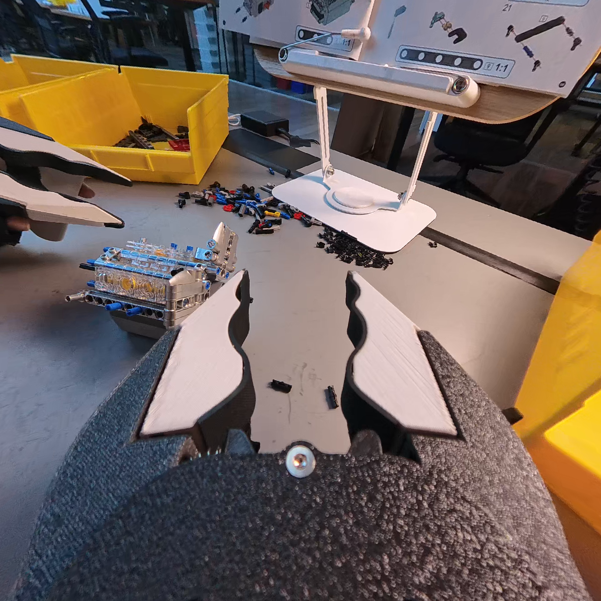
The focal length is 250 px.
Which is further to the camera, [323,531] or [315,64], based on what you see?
[315,64]

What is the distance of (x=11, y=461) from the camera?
155mm

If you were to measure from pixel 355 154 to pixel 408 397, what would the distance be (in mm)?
2747

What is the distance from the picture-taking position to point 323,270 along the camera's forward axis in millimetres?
292

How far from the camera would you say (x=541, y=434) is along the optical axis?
13.3 cm

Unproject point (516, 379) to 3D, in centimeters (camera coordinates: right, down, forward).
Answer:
(18.3, 6.7, 21.4)

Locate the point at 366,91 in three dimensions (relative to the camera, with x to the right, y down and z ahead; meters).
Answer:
(0.070, -0.222, 0.267)

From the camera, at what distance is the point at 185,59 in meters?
2.582

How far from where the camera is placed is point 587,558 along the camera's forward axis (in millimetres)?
142

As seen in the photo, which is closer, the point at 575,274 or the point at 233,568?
the point at 233,568

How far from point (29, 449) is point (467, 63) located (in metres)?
0.433

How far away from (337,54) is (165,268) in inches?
10.74

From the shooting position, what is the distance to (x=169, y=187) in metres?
0.399

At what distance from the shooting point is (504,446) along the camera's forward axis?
0.058m

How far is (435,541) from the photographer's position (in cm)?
4.2

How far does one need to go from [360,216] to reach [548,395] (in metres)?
0.290

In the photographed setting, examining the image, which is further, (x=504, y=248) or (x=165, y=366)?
(x=504, y=248)

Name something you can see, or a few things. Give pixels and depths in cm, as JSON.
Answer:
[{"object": "instruction booklet", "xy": [455, 29], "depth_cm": 21.1}]
